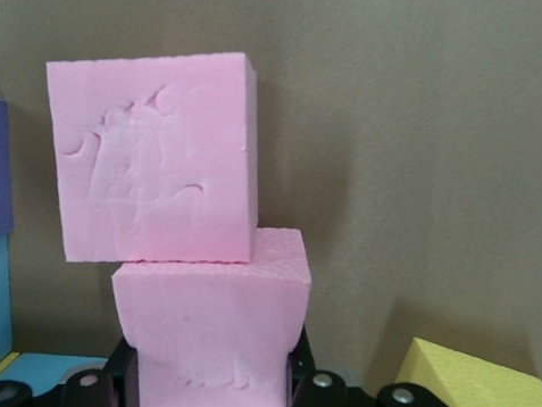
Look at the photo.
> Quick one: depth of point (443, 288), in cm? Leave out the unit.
19.9
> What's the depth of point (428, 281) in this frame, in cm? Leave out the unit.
19.8
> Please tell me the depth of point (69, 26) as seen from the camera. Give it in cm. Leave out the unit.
17.9
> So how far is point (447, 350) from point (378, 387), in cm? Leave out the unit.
3.5
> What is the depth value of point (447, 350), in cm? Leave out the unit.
20.2
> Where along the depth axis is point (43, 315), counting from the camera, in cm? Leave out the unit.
20.4
